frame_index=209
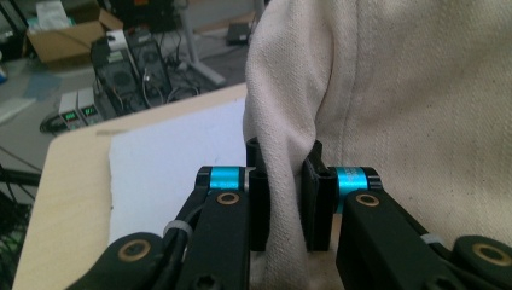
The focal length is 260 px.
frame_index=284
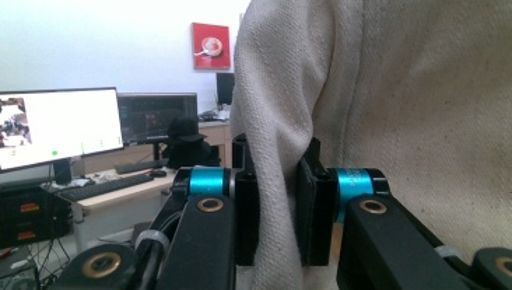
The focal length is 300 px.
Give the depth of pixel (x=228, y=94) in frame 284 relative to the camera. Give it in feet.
12

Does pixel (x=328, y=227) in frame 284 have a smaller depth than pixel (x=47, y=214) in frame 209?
yes

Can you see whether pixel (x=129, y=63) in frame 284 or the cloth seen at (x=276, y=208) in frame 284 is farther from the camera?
pixel (x=129, y=63) in frame 284

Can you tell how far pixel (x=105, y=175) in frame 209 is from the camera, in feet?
1

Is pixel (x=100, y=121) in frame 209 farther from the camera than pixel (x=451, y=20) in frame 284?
yes

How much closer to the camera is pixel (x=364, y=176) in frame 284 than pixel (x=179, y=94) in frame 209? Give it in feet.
5

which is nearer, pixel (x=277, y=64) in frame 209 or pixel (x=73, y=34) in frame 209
pixel (x=277, y=64) in frame 209

